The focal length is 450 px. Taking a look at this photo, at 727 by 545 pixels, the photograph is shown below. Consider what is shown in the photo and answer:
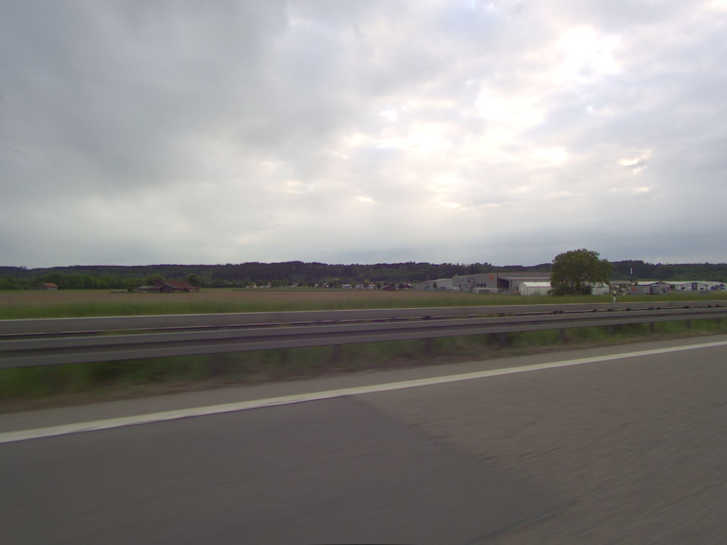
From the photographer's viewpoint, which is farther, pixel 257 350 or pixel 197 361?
pixel 197 361

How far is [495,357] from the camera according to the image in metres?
8.44

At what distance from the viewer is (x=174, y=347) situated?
6027 millimetres

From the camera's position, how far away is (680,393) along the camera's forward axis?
5.97 metres

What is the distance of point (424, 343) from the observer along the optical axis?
909 centimetres

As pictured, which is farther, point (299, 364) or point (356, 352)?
point (356, 352)

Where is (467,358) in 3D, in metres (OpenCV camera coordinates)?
(1.94, 1.54, 8.29)

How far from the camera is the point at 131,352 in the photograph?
578 centimetres

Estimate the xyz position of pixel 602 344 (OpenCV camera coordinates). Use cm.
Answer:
(550, 160, 1027)

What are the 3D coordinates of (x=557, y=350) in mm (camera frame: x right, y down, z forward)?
(4085, 1587, 9391)

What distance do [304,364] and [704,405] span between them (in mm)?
5369

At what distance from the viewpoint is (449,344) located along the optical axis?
9278 millimetres

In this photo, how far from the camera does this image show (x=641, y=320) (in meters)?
11.7

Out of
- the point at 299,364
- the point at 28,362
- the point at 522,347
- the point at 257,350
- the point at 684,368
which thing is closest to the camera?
the point at 28,362

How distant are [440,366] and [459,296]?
24.5m

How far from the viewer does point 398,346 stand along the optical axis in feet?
27.5

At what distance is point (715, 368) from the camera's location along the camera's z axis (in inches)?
305

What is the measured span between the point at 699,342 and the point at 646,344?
1790 mm

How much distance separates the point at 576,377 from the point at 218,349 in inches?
213

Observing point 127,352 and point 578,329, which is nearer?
point 127,352

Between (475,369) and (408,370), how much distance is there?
115 cm

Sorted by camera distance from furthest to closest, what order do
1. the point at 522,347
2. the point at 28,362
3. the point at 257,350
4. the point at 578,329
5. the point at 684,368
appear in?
1. the point at 578,329
2. the point at 522,347
3. the point at 684,368
4. the point at 257,350
5. the point at 28,362

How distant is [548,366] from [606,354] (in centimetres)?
225
